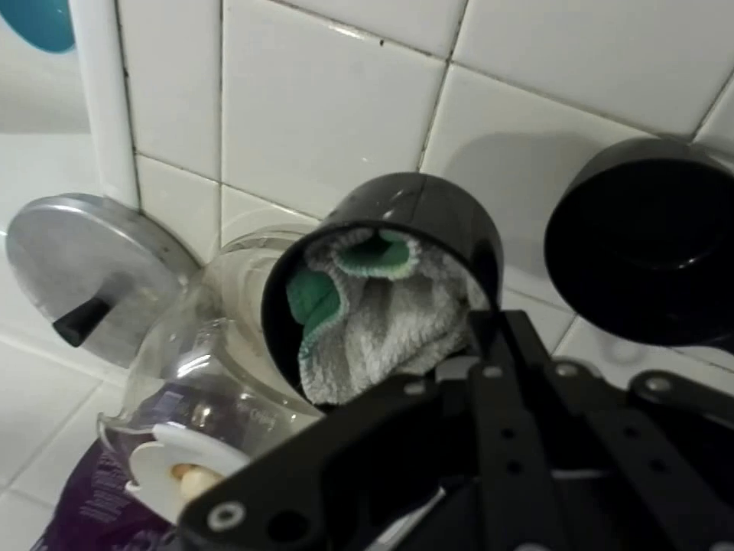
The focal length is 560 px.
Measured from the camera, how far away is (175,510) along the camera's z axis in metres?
0.300

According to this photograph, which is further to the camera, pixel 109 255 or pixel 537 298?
pixel 109 255

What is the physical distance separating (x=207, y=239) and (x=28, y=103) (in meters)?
0.346

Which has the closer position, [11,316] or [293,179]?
[293,179]

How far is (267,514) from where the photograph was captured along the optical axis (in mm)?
86

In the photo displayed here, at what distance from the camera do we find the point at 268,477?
0.094 m

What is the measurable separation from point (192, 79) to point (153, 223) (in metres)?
0.113

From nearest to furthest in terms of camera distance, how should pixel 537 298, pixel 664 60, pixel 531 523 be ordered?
pixel 531 523 → pixel 664 60 → pixel 537 298

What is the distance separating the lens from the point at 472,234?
0.579 feet

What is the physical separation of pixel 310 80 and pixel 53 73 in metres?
0.420

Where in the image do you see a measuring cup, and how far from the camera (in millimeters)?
(427, 200), 183 millimeters

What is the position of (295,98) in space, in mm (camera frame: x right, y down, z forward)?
(-36, -90, 290)

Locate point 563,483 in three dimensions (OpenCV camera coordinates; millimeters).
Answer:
(33, 35, 93)

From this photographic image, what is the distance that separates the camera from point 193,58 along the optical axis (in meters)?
0.296

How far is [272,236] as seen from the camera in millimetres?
331

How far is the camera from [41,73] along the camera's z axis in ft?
1.900

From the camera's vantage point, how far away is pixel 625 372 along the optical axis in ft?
1.071

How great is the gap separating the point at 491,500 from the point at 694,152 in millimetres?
206
